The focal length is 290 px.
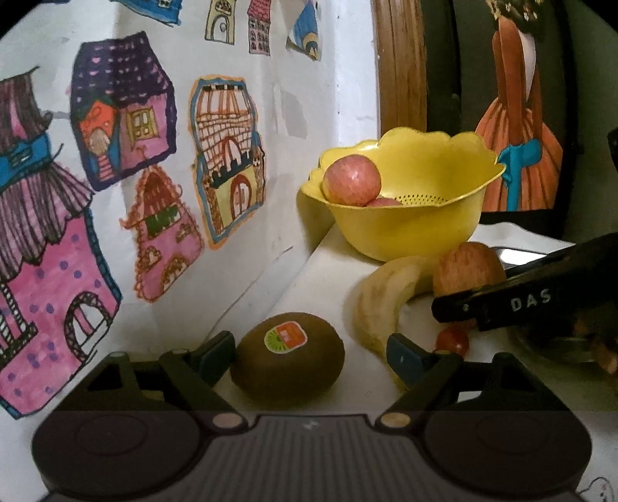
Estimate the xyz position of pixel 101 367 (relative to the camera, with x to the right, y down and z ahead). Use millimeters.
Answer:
(-72, 34, 74)

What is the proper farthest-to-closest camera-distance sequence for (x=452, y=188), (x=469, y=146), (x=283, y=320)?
(x=452, y=188)
(x=469, y=146)
(x=283, y=320)

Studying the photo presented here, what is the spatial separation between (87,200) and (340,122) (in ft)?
1.39

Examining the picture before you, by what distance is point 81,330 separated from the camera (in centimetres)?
7.8

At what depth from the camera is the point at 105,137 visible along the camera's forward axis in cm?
7.9

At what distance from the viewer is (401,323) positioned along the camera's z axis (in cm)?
21.7

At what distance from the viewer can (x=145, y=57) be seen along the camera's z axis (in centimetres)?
8.4

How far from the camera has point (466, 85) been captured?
1.725 ft

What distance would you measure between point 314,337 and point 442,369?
0.07 metres

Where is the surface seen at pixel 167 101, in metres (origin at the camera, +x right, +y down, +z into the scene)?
(-0.068, -0.078, 0.106)

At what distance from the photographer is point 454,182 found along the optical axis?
0.32m

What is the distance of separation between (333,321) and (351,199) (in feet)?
0.41

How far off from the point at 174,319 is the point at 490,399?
0.13 metres

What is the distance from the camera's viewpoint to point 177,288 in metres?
0.13

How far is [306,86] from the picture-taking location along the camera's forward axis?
276 mm

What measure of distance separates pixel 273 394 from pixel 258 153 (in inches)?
6.43

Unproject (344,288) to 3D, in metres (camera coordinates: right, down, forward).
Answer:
(0.031, 0.018, 0.262)

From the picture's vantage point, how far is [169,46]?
95 mm

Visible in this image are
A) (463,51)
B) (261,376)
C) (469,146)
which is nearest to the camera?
(261,376)

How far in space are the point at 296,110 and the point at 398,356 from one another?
0.821 ft

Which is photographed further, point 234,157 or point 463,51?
point 463,51

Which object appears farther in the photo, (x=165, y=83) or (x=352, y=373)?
(x=352, y=373)

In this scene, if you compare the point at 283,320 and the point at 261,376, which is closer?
the point at 261,376
